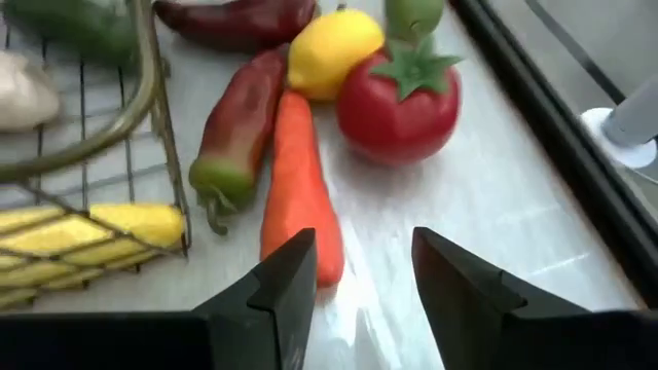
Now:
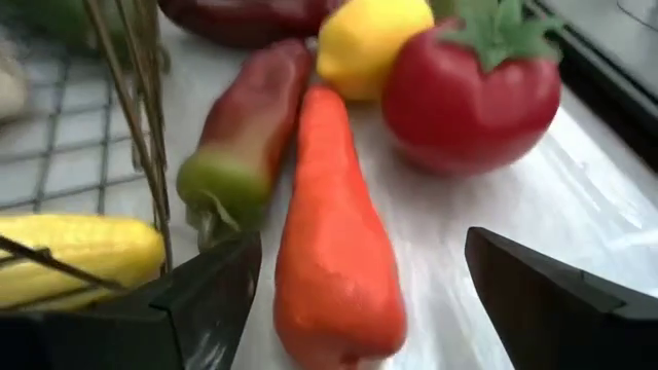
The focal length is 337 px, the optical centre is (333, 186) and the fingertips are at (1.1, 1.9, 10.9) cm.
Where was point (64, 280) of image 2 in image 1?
[134, 246]
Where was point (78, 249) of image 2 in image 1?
[132, 227]
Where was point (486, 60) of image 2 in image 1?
[403, 89]
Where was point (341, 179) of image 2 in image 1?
[305, 175]
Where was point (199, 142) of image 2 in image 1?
[202, 148]
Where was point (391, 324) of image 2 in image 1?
[330, 272]
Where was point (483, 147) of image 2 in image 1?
[404, 149]
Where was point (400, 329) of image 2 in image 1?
[338, 273]
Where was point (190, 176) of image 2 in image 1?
[198, 173]
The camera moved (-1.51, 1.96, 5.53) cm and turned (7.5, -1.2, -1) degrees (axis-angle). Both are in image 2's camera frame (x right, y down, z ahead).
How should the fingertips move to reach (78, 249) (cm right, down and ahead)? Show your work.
In image 1: (132, 227)
Lens distortion: small
Without the rotation = (132, 227) rotated by (-7.5, 1.2, 1) degrees = (136, 268)
Shift in x = 136 − 78 = 58 px
Pixels from centre = 136 − 333 = -197 px
Depth = (focal length × move right − pixels from centre × move ahead) / shift = (337 × (-1.51) − (-197) × 5.53) / 58 = (-508.87 − (-1089.41)) / 58 = 580.54 / 58 = 10.0 cm
Right of the camera = (x − centre x) × depth / focal length = (78 − 333) × 10.0 / 337 = -7.6 cm
Down from the camera = (y − centre y) × depth / focal length = (249 − 186) × 10.0 / 337 = 1.9 cm
Offset = (right, down, depth) − fingertips = (-7.6, 1.9, 10.0) − (1.1, 1.9, 10.9) = (-8.7, 0.0, -0.9) cm
Between the fingers? no
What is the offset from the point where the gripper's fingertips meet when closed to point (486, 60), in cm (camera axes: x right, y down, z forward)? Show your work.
In image 1: (403, 89)
Lens distortion: small
Without the rotation = (403, 89) rotated by (-7.5, 1.2, 1) degrees = (410, 136)
Shift in x = 410 − 486 = -76 px
Pixels from centre = 410 − 333 = 77 px
Depth = (focal length × move right − pixels from centre × move ahead) / shift = (337 × (-1.51) − 77 × 5.53) / (-76) = (-508.87 − 425.81) / (-76) = -934.68 / (-76) = 12.3 cm
Right of the camera ≈ 5.7 cm
Down from the camera ≈ -4.7 cm
Offset = (right, down, depth) − fingertips = (5.7, -4.7, 12.3) − (1.1, 1.9, 10.9) = (4.6, -6.6, 1.4) cm
Between the fingers? no
